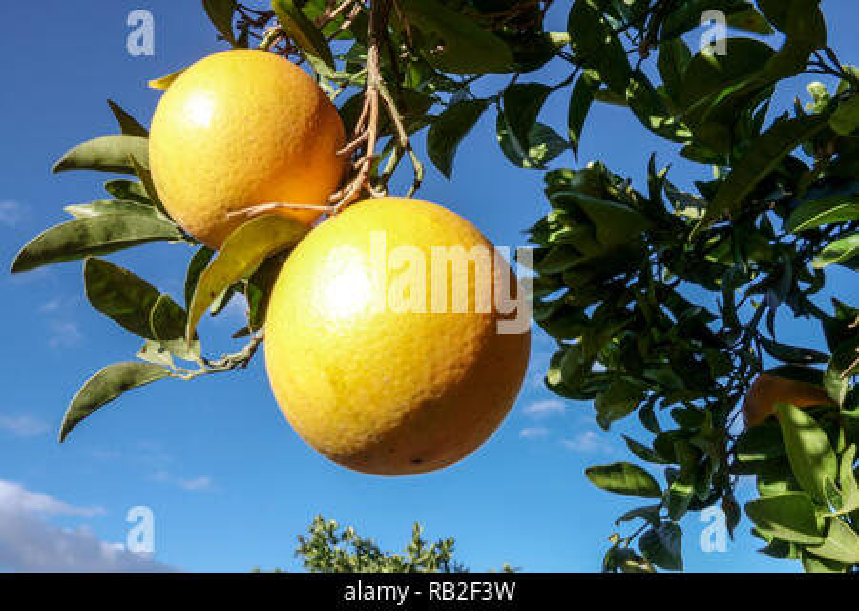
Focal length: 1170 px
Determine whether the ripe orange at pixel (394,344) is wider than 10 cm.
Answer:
no
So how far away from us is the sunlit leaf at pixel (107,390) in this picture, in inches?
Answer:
16.6 in
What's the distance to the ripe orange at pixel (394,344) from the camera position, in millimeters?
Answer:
338 mm
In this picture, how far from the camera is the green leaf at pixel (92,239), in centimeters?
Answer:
41.4 cm
